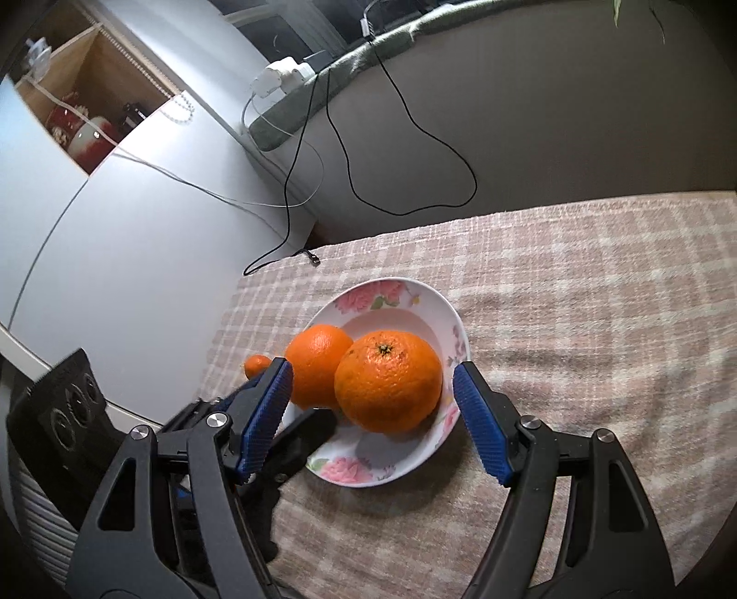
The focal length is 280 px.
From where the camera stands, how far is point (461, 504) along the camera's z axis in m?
0.145

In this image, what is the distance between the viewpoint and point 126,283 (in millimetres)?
366

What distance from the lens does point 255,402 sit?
83 mm

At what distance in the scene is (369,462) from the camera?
0.180 metres

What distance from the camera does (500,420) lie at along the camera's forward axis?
75 millimetres

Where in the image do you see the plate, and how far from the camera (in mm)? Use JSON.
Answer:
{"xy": [383, 295], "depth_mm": 259}

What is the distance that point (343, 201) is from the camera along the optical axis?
67.2 centimetres

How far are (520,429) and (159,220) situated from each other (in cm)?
59.5

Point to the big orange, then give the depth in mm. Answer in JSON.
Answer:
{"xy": [387, 380], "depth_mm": 163}

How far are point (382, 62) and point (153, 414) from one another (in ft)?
2.396

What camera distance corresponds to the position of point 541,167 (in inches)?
17.34

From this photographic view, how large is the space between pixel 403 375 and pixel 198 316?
47.6 cm

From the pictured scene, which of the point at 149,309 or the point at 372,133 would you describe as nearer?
the point at 149,309

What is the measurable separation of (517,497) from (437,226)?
11.43 inches

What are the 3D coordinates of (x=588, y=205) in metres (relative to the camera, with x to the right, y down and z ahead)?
(0.213, -0.084, 0.206)

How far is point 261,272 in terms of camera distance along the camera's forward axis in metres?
0.491

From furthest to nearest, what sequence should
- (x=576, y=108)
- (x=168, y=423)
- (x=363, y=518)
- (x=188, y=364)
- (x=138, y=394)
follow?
1. (x=188, y=364)
2. (x=138, y=394)
3. (x=576, y=108)
4. (x=363, y=518)
5. (x=168, y=423)

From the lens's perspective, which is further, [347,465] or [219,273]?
[219,273]

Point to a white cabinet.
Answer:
(115,254)

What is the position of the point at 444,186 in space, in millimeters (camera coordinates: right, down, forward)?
(157, -221, 559)
